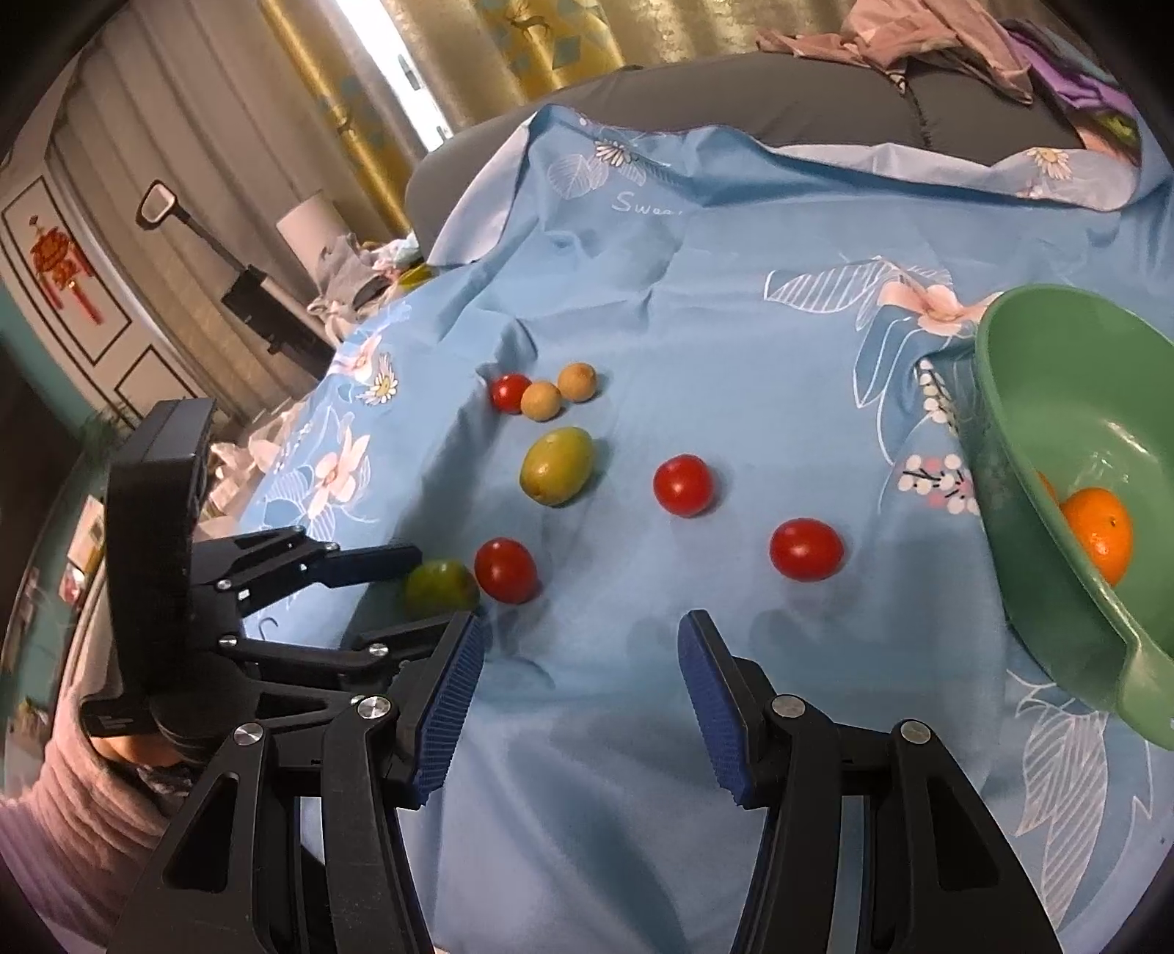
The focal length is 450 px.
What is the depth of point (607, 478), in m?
0.248
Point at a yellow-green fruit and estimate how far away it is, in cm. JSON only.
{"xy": [556, 468], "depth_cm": 23.1}
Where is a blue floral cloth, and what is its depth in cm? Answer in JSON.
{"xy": [772, 316], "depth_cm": 26.1}
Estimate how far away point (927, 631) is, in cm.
11.9
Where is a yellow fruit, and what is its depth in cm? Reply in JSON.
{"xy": [577, 379], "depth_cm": 28.2}
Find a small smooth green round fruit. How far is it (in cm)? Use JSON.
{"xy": [438, 588], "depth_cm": 20.7}
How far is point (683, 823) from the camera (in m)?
0.123
